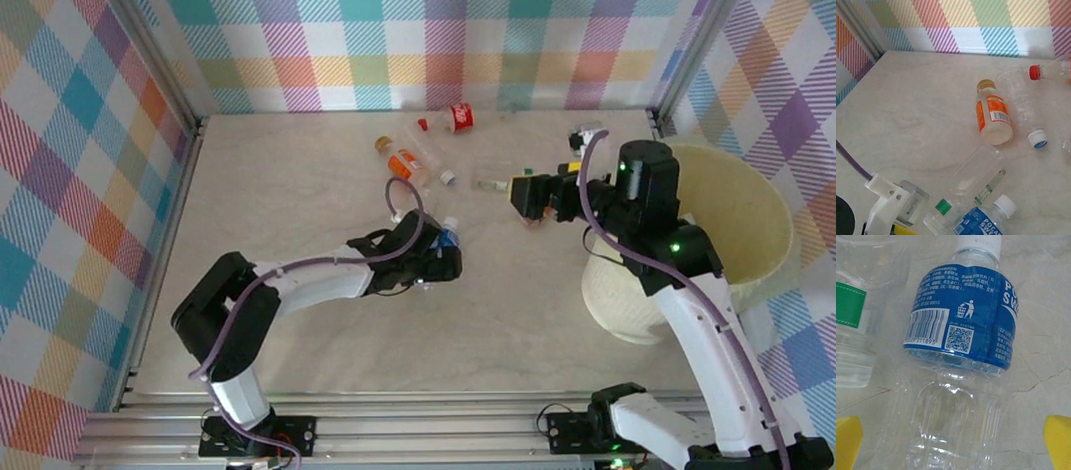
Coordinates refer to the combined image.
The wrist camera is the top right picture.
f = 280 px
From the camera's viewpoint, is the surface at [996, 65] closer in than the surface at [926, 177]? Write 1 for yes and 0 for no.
0
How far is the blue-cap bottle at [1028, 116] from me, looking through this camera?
I'd say 19.2 inches.
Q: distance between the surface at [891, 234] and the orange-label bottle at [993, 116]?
Straight line: 10.2 inches.
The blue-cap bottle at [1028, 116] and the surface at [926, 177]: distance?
It comes to 8.8 inches.
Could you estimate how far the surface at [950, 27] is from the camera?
The surface at [950, 27] sits about 28.5 inches away.
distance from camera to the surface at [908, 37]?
Roughly 33.3 inches.
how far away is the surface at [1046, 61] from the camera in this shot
That's 24.5 inches.
